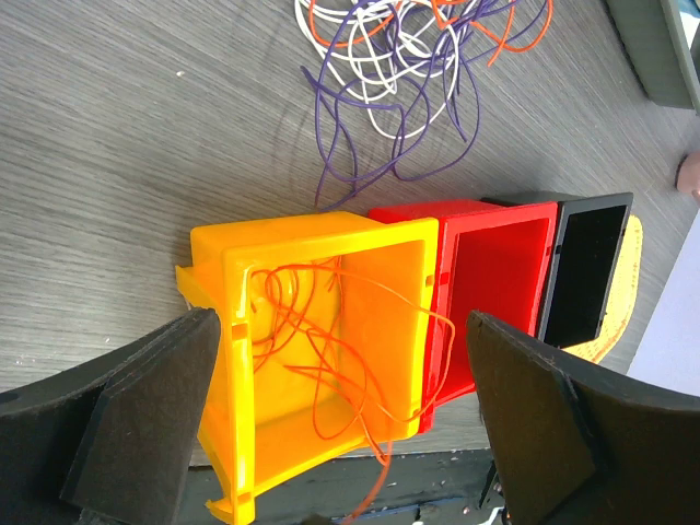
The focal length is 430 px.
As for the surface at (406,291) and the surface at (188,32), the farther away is the surface at (406,291).
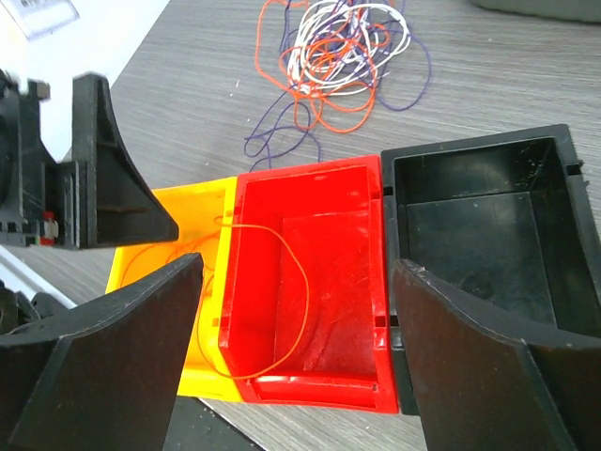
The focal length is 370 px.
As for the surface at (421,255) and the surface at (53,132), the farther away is the surface at (53,132).
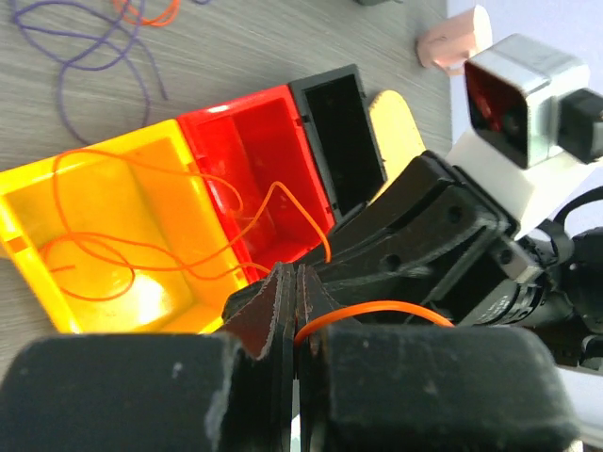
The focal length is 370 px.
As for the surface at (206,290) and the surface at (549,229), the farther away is the surface at (206,290).
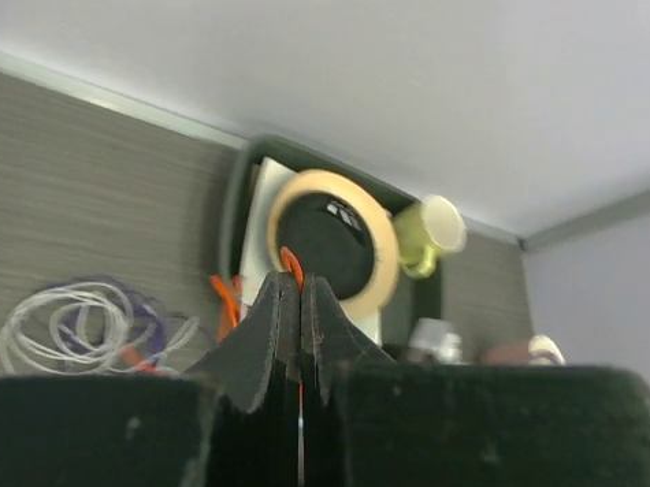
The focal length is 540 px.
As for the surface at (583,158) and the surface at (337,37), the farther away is the surface at (583,158).
